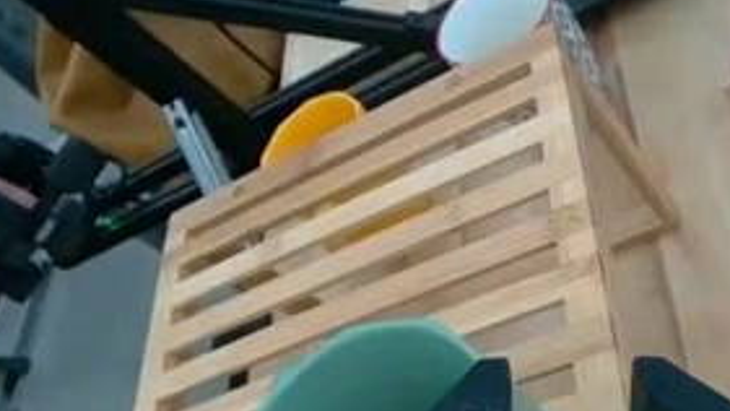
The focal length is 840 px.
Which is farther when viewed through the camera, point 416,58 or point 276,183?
point 416,58

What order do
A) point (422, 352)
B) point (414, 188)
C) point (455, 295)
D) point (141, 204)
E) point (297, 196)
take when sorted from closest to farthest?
point (422, 352), point (455, 295), point (414, 188), point (297, 196), point (141, 204)

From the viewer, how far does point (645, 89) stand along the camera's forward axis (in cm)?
55.9

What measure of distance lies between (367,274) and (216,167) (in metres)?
0.361

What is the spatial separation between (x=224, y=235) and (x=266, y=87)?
39.2cm

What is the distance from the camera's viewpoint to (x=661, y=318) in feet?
1.513

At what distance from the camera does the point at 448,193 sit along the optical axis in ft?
1.261

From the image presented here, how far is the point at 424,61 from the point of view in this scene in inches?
27.81

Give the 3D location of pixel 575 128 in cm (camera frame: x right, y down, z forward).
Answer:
(9.0, -3.3, 34.8)

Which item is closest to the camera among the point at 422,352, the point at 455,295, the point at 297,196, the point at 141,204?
the point at 422,352

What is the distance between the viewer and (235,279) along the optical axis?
1.462 feet

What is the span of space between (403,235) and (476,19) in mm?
217

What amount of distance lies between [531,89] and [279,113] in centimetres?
42.5

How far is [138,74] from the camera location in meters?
0.698

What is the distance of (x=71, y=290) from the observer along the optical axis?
252.8 centimetres

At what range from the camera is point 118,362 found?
2188mm

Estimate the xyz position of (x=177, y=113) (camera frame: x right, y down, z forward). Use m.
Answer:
(-0.149, -0.075, 0.725)

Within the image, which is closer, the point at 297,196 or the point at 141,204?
the point at 297,196

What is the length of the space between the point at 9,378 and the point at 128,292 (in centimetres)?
44.7

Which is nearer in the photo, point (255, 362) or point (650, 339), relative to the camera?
point (255, 362)

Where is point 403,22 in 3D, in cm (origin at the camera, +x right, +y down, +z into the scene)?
(3.3, -14.3, 66.8)

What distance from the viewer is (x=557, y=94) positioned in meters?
0.365

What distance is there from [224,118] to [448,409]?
67.4 cm
